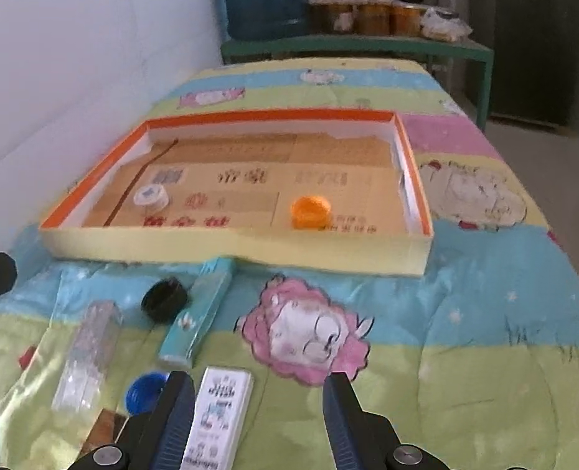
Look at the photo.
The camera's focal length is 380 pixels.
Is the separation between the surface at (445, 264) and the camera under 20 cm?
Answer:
no
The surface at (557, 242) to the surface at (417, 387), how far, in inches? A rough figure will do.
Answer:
The distance separating the surface at (557, 242) and the surface at (417, 387) is roughly 8 in.
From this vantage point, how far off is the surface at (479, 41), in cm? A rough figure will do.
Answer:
The camera is separated from the surface at (479, 41) by 175 cm.
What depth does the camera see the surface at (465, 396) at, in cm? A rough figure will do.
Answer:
The z-distance from the camera to the surface at (465, 396) is 17 cm.
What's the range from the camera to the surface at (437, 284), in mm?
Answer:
From where the picture was taken, the surface at (437, 284) is about 238 mm away.
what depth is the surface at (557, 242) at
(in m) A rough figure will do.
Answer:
The surface at (557, 242) lies at roughly 0.27 m from the camera.
